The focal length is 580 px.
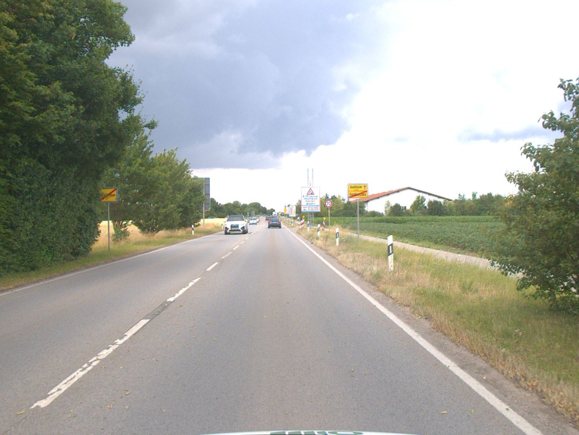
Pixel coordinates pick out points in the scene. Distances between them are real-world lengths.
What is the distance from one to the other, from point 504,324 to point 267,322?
10.9ft

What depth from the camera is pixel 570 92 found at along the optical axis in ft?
20.9

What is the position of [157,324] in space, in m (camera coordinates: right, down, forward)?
(-1.87, 1.44, 8.24)

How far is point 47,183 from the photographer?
1808 cm

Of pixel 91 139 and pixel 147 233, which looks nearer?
pixel 91 139

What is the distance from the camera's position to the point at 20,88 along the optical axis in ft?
46.6

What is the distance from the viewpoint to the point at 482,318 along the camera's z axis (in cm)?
798

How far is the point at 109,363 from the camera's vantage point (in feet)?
20.1

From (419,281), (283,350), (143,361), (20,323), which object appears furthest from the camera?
(419,281)

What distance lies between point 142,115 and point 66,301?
12.6 metres

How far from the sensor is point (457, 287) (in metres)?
12.4

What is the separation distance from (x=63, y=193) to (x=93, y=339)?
13535 mm

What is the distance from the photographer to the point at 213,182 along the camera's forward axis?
64978 mm

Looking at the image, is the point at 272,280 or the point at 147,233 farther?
the point at 147,233

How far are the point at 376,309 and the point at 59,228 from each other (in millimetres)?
13575

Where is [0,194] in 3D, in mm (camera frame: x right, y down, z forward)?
(-7472, -573, 15063)

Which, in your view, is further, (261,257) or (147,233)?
(147,233)

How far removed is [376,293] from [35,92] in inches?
367

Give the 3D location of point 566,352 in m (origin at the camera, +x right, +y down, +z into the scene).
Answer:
(2.95, 1.37, 6.26)

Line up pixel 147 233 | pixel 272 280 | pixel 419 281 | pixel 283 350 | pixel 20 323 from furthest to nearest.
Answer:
pixel 147 233, pixel 272 280, pixel 419 281, pixel 20 323, pixel 283 350

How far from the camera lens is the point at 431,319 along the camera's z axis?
8635 millimetres

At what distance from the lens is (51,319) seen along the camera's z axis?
29.4 ft

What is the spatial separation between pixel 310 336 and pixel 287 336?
290 millimetres
